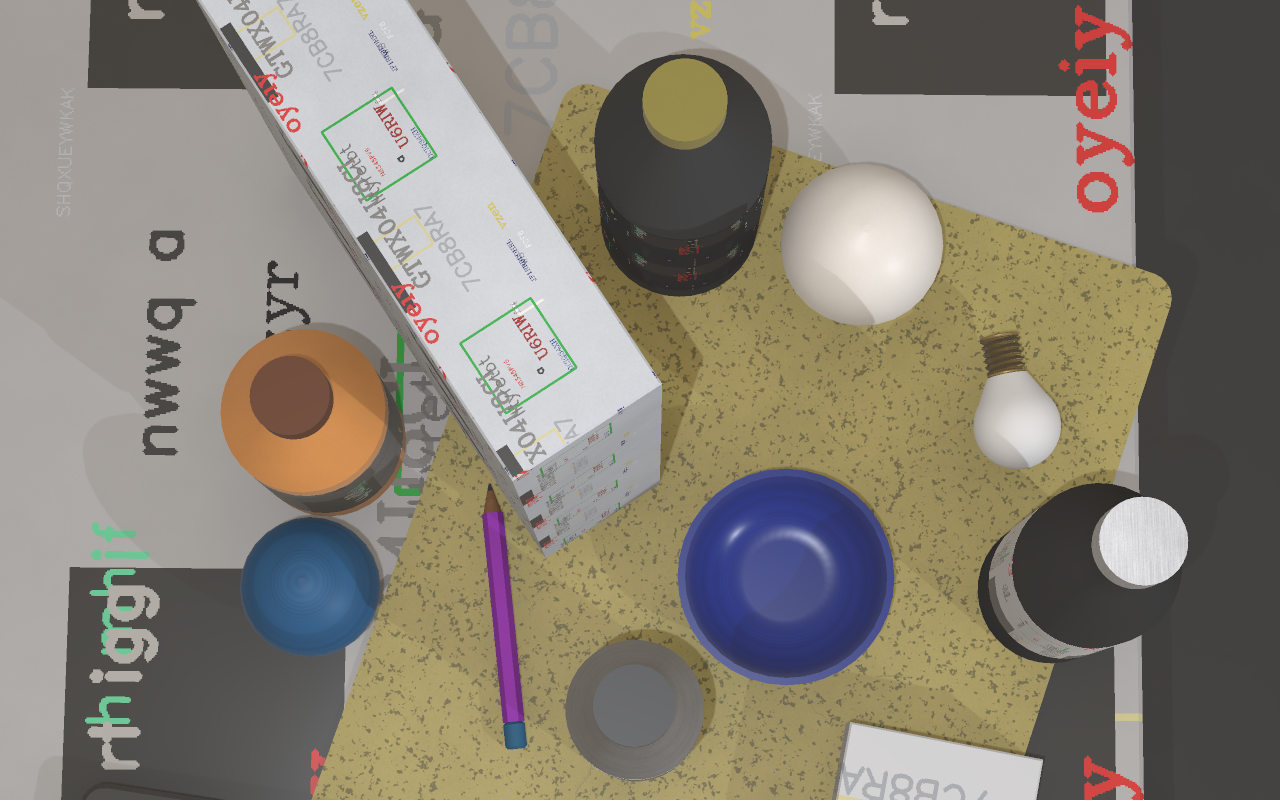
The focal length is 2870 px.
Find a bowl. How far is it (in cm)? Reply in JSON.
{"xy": [786, 577], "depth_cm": 119.2}
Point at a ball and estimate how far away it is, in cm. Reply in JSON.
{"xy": [310, 587], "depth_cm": 114.2}
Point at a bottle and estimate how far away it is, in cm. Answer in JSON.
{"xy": [681, 173], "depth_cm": 104.2}
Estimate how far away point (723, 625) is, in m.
1.184
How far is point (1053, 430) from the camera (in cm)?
117.5
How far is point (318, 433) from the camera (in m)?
1.089
